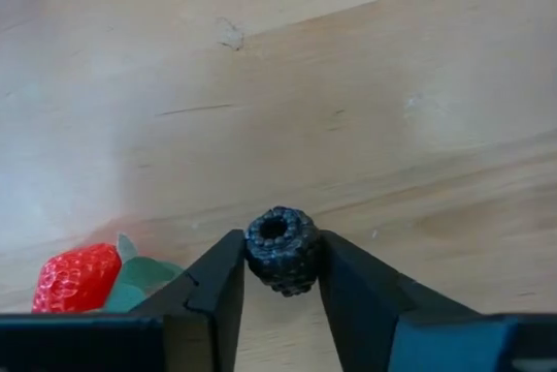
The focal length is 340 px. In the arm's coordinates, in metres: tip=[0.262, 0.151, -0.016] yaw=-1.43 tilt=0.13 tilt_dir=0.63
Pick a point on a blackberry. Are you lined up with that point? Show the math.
Blackberry: at (282, 251)
Going straight down, the gripper lands at: (287, 247)
Error right in the picture ≈ -0.001 m
Error up in the picture ≈ 0.005 m
Picture right, in the arm's axes = (cos(yaw), sin(yaw)) = (cos(-1.43), sin(-1.43)) = (0.140, -0.990)
Picture up, in the arm's axes = (-sin(yaw), cos(yaw)) = (0.990, 0.140)
Move = error right · picture right + error up · picture up = -0.001 · (0.140, -0.990) + 0.005 · (0.990, 0.140) = (0.005, 0.002) m
Goal = tip + move = (0.262, 0.151) + (0.005, 0.002) = (0.267, 0.153) m
Distance to move = √(0.005² + 0.002²) = 0.005 m
Lined up (within 0.02 m)? 0.005 < 0.02, so yes
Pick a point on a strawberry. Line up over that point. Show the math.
Strawberry: at (76, 278)
Going straight down, the gripper lands at: (287, 247)
Error right in the picture ≈ -0.061 m
Error up in the picture ≈ -0.003 m
Picture right, in the arm's axes = (cos(yaw), sin(yaw)) = (cos(-1.43), sin(-1.43)) = (0.140, -0.990)
Picture up, in the arm's axes = (-sin(yaw), cos(yaw)) = (0.990, 0.140)
Move = error right · picture right + error up · picture up = -0.061 · (0.140, -0.990) + (-0.003) · (0.990, 0.140) = (-0.012, 0.060) m
Goal = tip + move = (0.262, 0.151) + (-0.012, 0.060) = (0.250, 0.211) m
Distance to move = √((-0.012)² + 0.060²) = 0.061 m
Lined up before moving (within 0.02 m)? 0.061 ≥ 0.02, so no
